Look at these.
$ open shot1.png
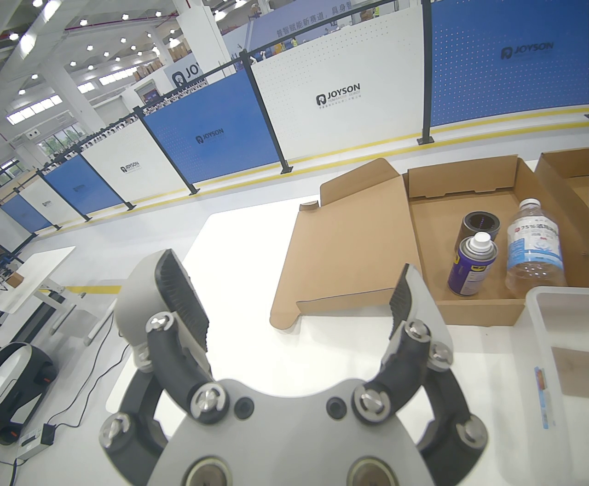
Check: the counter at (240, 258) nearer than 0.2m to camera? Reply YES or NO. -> NO
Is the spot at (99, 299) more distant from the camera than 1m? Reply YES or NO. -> YES
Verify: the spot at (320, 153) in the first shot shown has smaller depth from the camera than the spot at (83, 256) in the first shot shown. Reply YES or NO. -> YES
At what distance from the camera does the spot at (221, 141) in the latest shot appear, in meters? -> 2.61m
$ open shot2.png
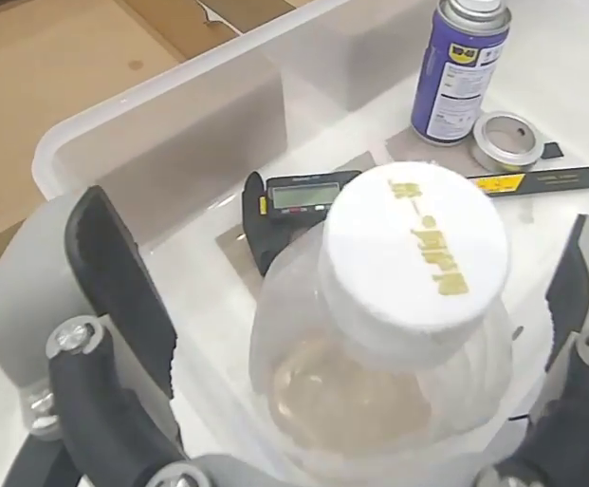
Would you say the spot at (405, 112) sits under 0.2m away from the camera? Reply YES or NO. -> NO
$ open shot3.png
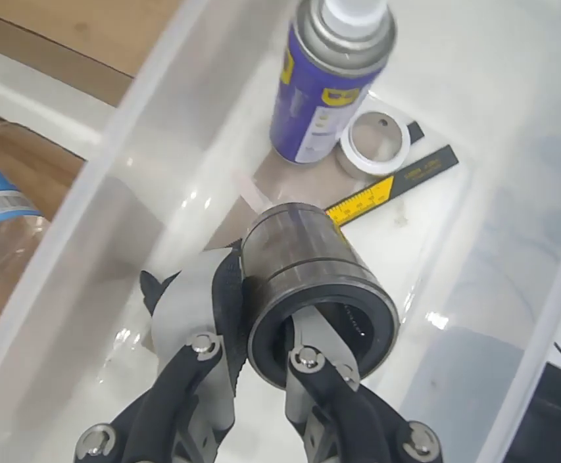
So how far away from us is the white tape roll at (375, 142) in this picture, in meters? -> 0.23m
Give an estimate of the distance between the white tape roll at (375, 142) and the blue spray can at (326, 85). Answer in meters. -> 0.10m
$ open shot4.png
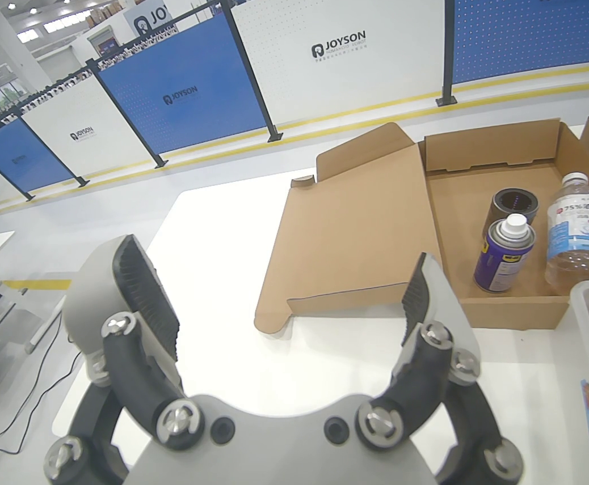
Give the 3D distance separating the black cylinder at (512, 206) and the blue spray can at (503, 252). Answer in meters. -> 0.11m
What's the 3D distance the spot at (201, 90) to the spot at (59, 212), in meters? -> 2.57m
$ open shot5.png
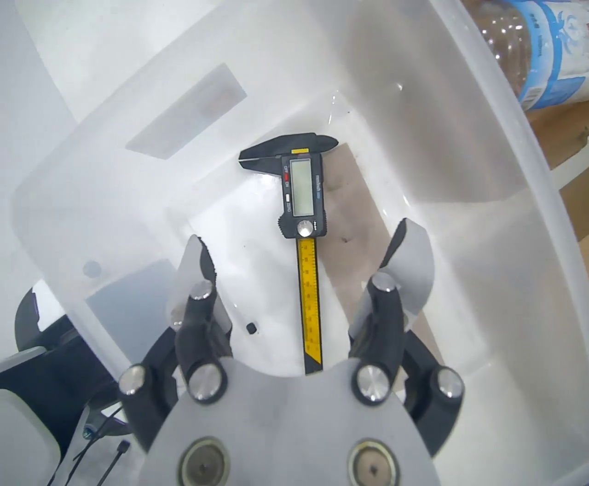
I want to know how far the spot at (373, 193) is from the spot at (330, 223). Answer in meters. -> 0.04m
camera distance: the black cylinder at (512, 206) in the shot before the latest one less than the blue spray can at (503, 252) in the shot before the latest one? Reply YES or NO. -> NO
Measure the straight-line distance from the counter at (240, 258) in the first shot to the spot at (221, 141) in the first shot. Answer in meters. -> 2.55m
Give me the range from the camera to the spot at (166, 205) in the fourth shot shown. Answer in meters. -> 2.48m
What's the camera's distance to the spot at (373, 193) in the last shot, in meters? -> 0.17m
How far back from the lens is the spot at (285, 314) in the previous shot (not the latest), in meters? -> 0.40m
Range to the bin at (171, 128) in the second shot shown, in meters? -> 0.22m
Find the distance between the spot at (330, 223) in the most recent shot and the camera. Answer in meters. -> 0.17m
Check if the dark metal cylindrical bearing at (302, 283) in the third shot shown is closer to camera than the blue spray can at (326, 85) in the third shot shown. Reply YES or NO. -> YES
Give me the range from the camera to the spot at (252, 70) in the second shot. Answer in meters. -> 0.23m
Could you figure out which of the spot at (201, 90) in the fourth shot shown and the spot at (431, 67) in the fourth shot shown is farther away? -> the spot at (201, 90) in the fourth shot shown
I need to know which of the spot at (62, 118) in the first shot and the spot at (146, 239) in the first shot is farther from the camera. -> the spot at (62, 118) in the first shot
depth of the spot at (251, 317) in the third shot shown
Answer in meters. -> 0.11m
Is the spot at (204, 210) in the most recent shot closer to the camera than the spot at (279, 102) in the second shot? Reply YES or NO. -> YES
